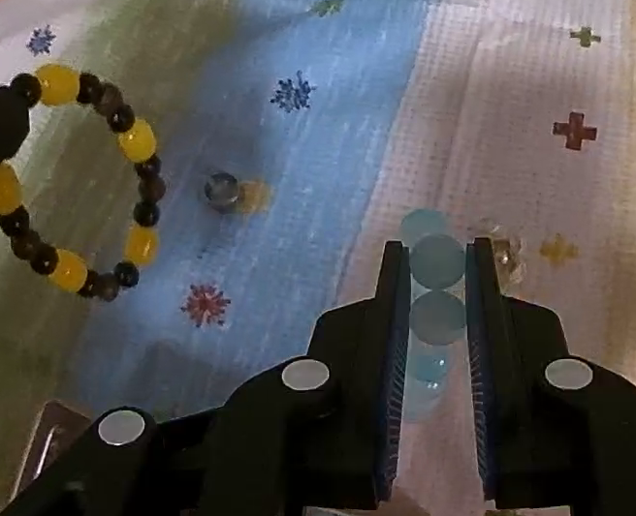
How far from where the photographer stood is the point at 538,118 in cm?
25.6

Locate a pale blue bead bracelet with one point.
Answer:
(434, 303)

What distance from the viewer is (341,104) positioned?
28.8 cm

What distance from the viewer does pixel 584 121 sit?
0.816ft

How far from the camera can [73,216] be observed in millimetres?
298

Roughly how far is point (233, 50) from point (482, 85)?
0.141 meters

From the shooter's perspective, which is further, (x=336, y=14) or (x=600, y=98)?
(x=336, y=14)

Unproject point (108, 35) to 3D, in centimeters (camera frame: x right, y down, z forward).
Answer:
(-13.8, -13.1, 34.2)

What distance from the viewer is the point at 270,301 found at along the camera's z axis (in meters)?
0.262

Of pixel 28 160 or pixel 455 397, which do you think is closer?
pixel 455 397

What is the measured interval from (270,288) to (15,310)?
14.0 cm

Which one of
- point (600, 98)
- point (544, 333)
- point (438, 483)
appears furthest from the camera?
point (600, 98)

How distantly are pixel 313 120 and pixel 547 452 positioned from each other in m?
0.238

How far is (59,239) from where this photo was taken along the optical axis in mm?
295

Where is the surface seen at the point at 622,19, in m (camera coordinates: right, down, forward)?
(0.156, -0.120, 0.261)

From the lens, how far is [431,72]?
0.918 ft

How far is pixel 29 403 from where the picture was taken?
0.264 metres

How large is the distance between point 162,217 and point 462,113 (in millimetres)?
154
